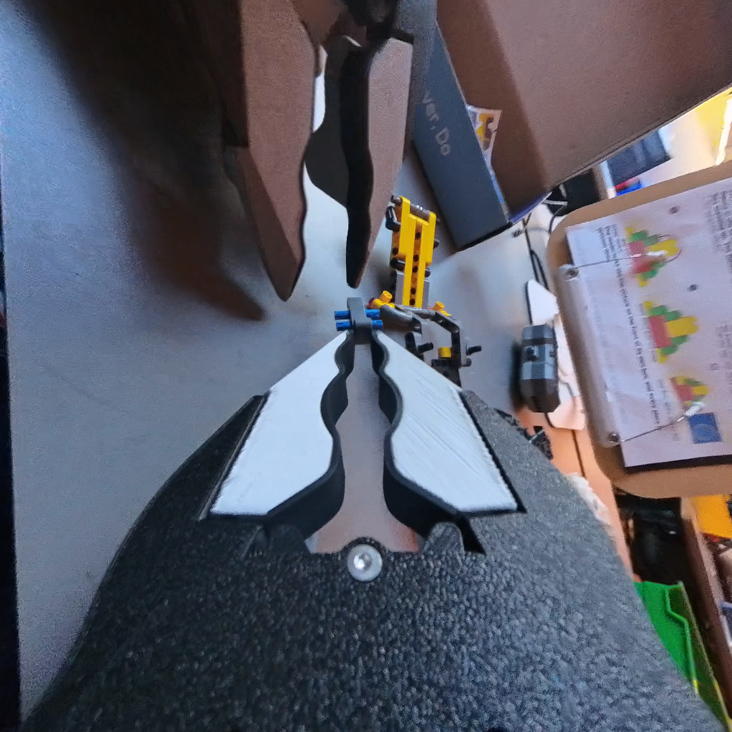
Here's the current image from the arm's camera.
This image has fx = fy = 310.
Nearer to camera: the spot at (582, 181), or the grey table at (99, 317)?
The grey table at (99, 317).
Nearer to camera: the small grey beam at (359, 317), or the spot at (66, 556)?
The spot at (66, 556).
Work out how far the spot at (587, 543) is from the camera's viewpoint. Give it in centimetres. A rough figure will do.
Around 6 centimetres.
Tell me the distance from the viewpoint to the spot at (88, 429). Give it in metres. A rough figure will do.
Around 0.10 metres.
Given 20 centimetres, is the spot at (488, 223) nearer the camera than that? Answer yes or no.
No.
